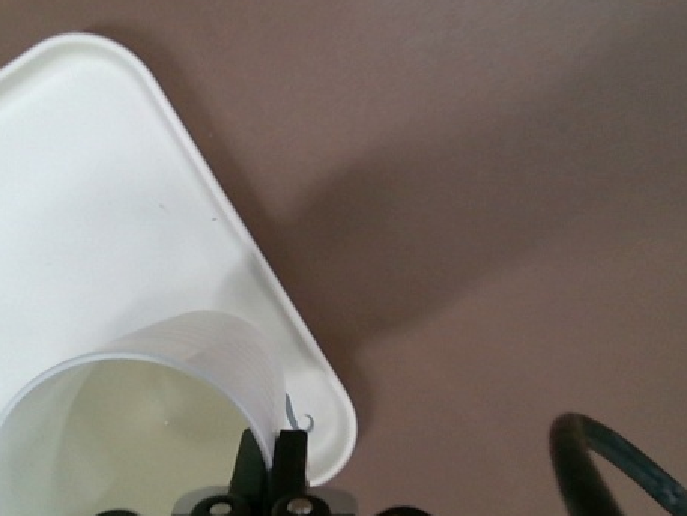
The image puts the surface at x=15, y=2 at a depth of 9 in.
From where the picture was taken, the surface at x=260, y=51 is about 9 in away.
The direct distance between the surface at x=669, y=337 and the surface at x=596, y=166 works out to 3 in.
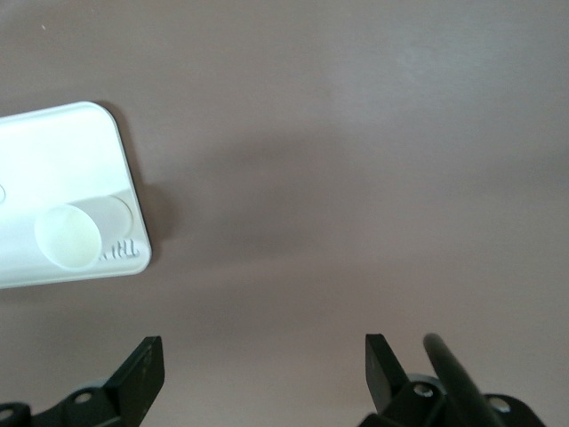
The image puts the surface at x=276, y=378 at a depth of 19 in.
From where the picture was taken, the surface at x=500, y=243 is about 16 in away.
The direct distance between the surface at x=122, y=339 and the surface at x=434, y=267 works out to 17 in.
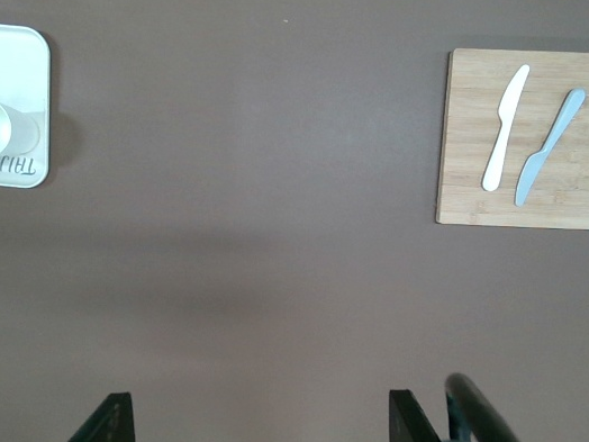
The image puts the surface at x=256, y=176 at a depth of 25 in.
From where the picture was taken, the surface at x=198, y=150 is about 25 in away.
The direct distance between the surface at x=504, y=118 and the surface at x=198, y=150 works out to 17 in.
